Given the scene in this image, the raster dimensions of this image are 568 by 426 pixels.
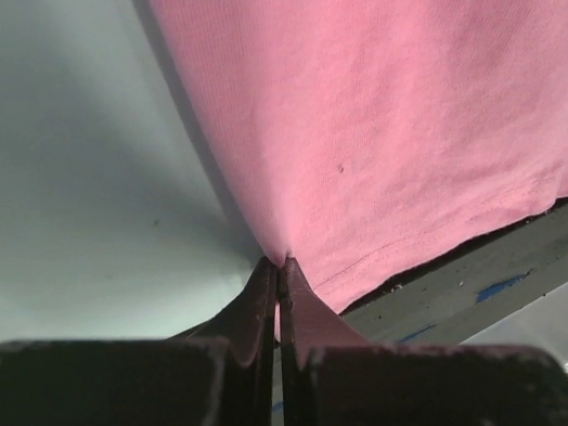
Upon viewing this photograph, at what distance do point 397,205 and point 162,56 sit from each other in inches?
3.81

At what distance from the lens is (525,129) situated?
6.04 inches

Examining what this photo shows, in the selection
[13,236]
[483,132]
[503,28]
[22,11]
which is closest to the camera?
[22,11]

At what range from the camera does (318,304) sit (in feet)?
0.329

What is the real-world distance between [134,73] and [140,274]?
64 mm

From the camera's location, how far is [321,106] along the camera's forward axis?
11.1 cm

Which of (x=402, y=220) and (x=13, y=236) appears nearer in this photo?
(x=13, y=236)

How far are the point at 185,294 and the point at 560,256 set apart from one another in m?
0.270

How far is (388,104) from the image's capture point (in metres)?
0.122

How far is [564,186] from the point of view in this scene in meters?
0.202

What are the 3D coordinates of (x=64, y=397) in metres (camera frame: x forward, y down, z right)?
(0.032, 0.014, -0.017)

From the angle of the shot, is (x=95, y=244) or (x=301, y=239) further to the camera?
(x=301, y=239)

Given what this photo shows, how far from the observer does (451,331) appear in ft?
0.934

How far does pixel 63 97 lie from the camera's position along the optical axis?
0.283 ft

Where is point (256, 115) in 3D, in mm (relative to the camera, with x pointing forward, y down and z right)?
(104, -24, -7)

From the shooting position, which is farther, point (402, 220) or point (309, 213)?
point (402, 220)

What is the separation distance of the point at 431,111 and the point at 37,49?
0.106 m

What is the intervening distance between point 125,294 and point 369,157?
0.286 feet

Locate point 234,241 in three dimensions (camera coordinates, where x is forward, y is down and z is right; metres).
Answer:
(0.139, 0.009, -0.016)

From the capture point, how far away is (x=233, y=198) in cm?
12.6

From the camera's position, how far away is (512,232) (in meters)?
0.236

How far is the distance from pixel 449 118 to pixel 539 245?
174 mm

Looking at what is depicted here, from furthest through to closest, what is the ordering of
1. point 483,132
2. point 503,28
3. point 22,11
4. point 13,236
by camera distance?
point 483,132
point 503,28
point 13,236
point 22,11
